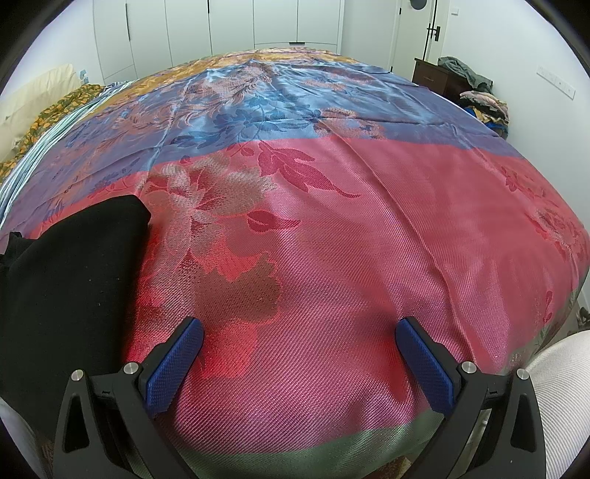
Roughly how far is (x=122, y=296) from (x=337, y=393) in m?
0.125

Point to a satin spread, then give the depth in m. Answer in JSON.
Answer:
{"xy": [423, 235], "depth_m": 0.138}

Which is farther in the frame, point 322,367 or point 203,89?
point 203,89

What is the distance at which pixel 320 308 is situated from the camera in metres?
0.108

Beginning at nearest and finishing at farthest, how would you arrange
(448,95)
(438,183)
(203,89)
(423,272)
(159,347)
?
(159,347)
(423,272)
(438,183)
(203,89)
(448,95)

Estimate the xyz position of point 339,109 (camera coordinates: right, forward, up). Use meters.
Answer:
(0.057, 0.268, 0.200)

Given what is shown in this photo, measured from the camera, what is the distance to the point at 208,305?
0.361 ft

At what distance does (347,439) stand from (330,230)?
11.6 cm

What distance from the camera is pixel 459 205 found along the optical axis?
0.520 ft

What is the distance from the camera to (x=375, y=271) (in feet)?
0.401

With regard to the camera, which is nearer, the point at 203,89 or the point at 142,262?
the point at 142,262

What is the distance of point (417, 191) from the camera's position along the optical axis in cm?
16.7

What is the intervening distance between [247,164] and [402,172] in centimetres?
13.9

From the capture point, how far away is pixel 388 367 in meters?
0.091

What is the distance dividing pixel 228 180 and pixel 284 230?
0.074m

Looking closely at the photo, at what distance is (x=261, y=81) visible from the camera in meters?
0.364

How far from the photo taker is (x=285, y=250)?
0.426ft

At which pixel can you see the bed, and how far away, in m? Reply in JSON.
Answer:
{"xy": [368, 258], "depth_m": 0.128}

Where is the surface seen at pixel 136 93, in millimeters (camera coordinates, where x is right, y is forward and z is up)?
(-628, 544, 619)
